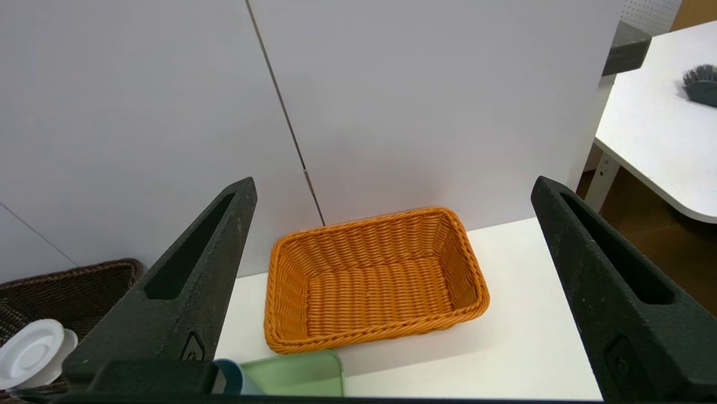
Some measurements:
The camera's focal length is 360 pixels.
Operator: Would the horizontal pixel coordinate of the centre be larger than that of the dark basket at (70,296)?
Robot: yes
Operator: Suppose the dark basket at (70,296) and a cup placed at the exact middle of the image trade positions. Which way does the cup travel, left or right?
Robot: left
